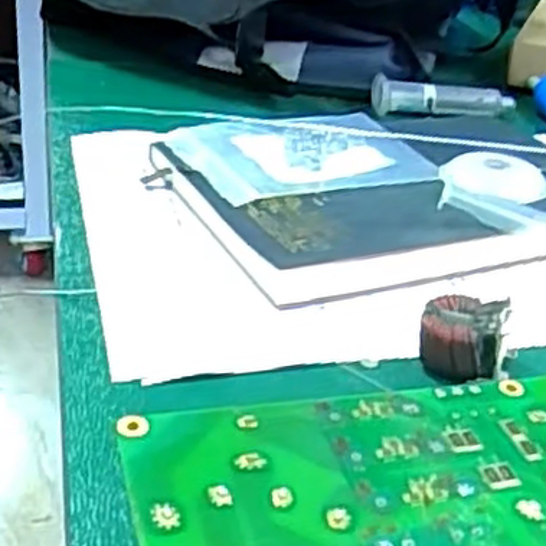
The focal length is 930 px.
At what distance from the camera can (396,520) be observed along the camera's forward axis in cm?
21.3

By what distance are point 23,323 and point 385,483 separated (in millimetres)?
1488

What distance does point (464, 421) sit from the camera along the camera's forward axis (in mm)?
248

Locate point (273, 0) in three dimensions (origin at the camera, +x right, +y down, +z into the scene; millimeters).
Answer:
(0, -158, 535)

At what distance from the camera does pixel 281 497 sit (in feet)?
0.701

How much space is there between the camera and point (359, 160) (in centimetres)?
45.4

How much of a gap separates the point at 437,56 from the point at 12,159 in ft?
4.048

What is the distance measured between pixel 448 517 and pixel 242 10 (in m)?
0.389

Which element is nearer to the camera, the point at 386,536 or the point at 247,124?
the point at 386,536

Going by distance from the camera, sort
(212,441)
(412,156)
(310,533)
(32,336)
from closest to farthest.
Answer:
(310,533), (212,441), (412,156), (32,336)

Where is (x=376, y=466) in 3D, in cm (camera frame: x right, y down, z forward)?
(2.6, 4.7, 22.7)

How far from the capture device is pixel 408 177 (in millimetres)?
446

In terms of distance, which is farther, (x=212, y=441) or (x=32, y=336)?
(x=32, y=336)

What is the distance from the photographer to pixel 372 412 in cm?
24.7

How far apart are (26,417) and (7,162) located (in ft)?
1.700

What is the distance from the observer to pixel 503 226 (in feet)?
1.311

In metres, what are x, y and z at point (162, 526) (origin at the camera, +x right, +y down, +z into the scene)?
(-0.024, 0.055, 0.203)

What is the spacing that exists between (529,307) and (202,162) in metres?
0.163

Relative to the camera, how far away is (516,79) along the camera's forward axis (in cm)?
64.1

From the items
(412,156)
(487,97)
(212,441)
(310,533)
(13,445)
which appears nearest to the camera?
(310,533)

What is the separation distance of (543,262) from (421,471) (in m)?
0.212

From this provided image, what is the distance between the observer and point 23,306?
5.382 ft

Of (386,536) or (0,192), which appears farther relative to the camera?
(0,192)
